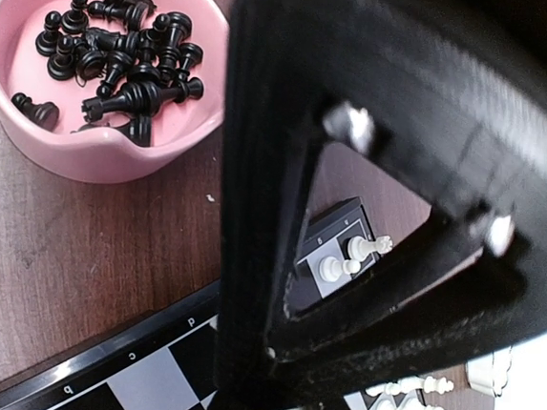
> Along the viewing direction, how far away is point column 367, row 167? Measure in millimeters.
From where the picture was taken, point column 367, row 167 is about 280 mm away.
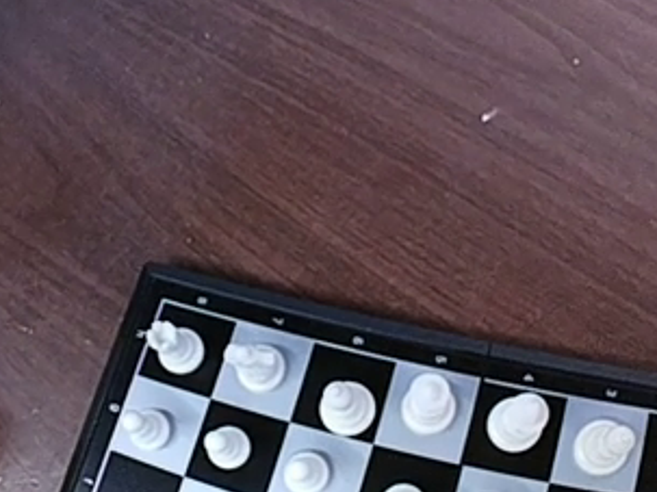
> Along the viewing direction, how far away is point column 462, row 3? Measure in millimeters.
From where the picture was taken, point column 462, row 3 is about 343 mm away.
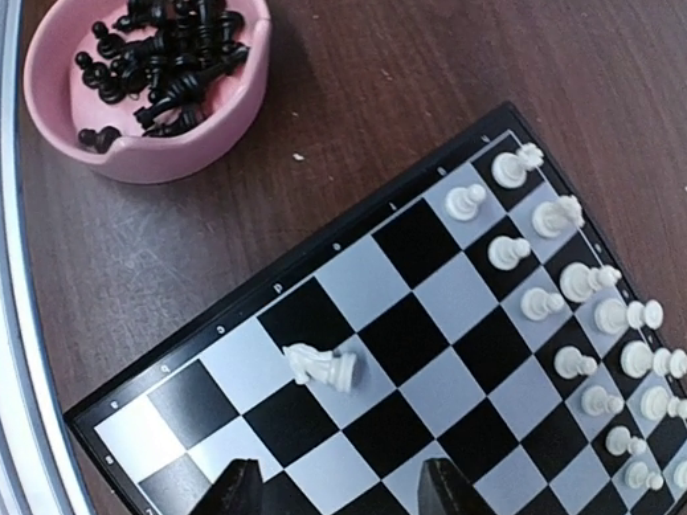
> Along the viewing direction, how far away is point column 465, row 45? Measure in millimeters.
From where the picture was taken, point column 465, row 45 is about 241 mm away.
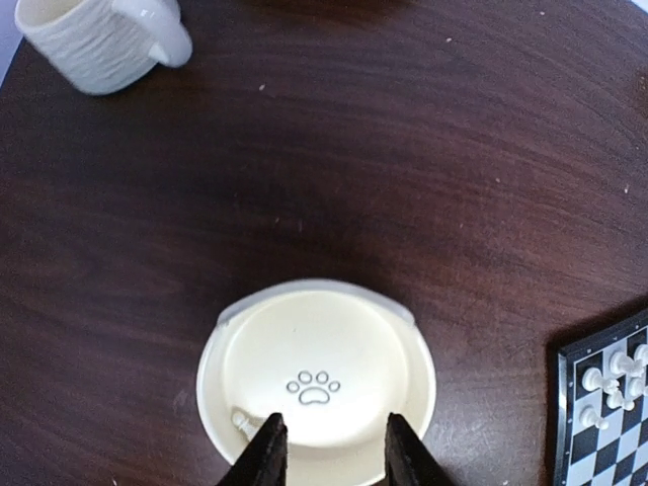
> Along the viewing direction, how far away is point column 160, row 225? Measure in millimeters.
From where the picture was taken, point column 160, row 225 is about 198 mm away.
